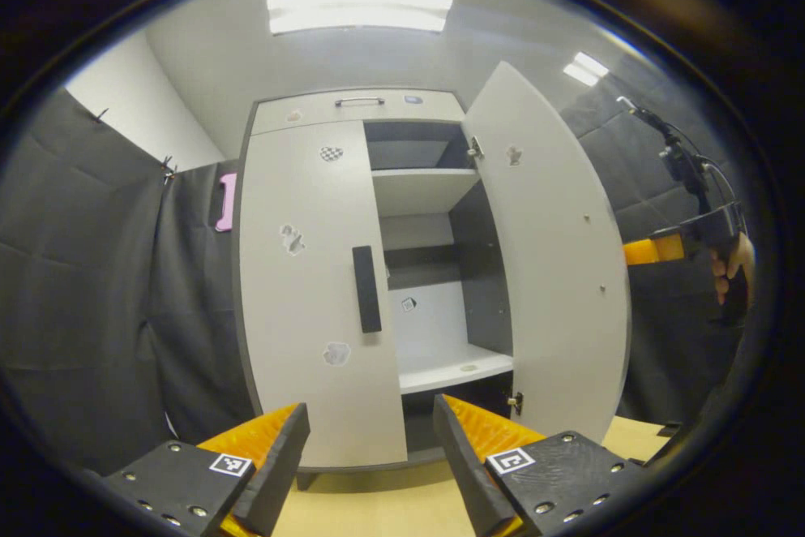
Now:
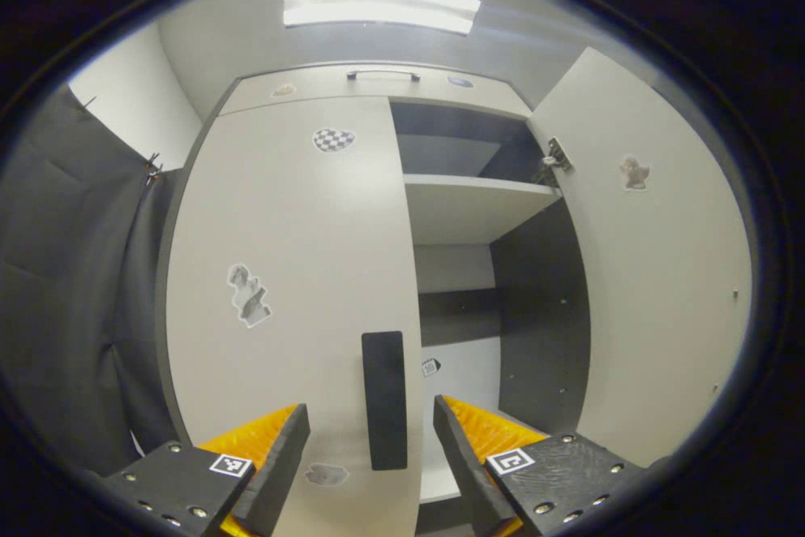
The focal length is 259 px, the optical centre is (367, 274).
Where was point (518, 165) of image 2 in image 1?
[459, 155]
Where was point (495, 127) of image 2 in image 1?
[439, 131]
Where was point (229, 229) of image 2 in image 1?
[278, 209]
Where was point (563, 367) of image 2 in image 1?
[500, 291]
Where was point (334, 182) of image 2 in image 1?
[335, 181]
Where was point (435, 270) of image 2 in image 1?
[411, 233]
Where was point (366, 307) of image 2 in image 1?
[356, 243]
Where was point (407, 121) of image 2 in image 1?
[377, 134]
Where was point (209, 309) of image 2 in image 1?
[271, 252]
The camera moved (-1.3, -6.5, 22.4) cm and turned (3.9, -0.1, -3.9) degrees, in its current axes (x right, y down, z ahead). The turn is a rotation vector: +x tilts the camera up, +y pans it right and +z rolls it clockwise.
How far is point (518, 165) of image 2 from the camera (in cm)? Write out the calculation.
Same point in image 1: (459, 155)
Lens distortion: too large to triangulate
Depth: about 37.5 cm
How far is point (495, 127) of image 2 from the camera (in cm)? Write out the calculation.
Same point in image 1: (439, 131)
Lens distortion: too large to triangulate
Depth: about 33.0 cm
